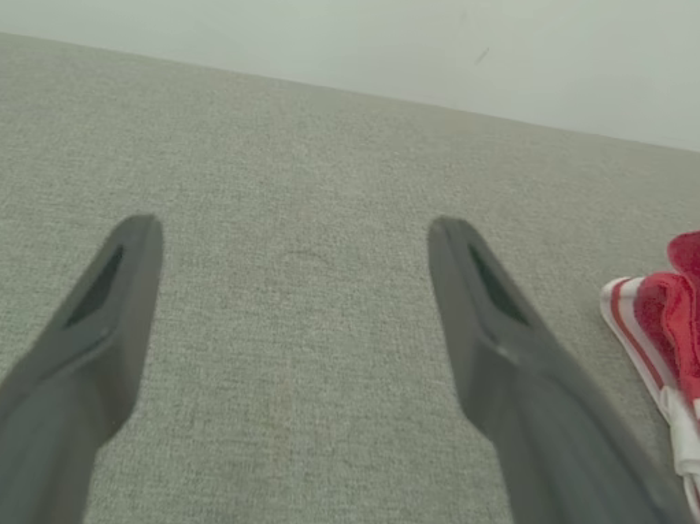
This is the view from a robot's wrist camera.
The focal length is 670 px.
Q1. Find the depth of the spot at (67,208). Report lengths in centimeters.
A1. 28.8cm

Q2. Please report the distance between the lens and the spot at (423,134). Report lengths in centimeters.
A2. 44.0cm

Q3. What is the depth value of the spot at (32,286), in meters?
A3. 0.251m

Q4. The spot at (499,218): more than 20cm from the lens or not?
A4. Yes

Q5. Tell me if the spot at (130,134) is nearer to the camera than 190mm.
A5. No

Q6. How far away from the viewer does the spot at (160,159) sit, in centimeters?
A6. 33.5cm

